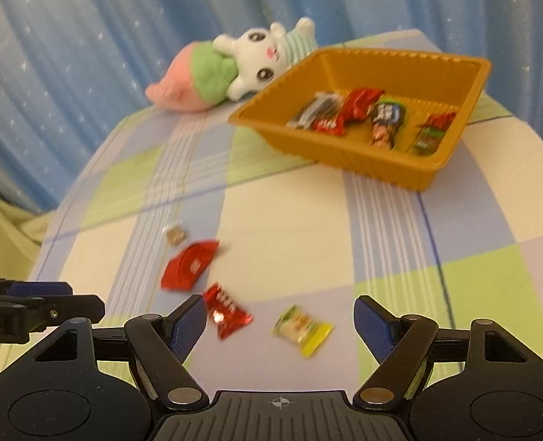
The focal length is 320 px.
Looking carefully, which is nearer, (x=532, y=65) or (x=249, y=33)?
(x=249, y=33)

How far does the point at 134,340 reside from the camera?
0.08m

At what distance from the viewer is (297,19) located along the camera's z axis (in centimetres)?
68.4

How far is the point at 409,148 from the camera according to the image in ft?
1.12

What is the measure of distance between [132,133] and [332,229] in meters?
0.59

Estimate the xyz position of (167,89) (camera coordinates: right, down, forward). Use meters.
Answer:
(-0.181, -0.229, 0.521)

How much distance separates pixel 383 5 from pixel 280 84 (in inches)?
16.44

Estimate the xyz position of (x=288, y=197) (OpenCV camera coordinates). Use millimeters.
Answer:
(19, -26, 368)

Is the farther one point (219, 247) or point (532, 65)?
point (532, 65)

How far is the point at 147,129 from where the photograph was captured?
0.69m

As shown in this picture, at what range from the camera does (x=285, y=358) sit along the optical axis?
0.802 ft

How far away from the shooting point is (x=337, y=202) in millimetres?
335

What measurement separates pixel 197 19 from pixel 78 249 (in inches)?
25.33

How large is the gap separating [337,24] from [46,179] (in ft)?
3.88

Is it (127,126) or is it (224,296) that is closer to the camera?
(224,296)

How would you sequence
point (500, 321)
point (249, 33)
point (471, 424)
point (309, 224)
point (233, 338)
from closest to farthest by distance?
point (471, 424), point (500, 321), point (233, 338), point (309, 224), point (249, 33)

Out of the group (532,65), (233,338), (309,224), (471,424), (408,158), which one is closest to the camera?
(471,424)

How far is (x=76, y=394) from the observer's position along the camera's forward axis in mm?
51

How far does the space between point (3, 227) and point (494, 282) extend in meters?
1.56

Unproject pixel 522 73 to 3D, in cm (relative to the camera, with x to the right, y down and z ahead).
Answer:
(65.4, -38.8, 60.8)

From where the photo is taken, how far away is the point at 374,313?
0.11 m

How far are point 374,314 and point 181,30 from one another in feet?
2.85

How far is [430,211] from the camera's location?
11.19 inches
